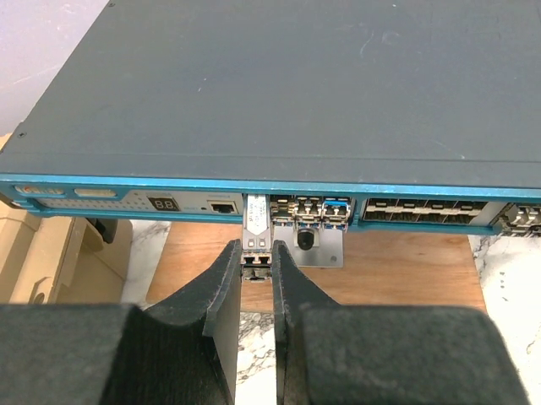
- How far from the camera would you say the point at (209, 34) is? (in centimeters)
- Looks like 24.7 cm.
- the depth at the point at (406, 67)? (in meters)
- Estimated at 0.206 m.
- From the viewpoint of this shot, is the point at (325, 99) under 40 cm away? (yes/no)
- Yes
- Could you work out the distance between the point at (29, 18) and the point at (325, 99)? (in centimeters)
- Somewhere around 39.7 cm.
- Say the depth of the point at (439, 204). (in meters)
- The point at (439, 204) sits about 0.170 m away.
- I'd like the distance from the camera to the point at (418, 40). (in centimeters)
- About 22.0 cm.
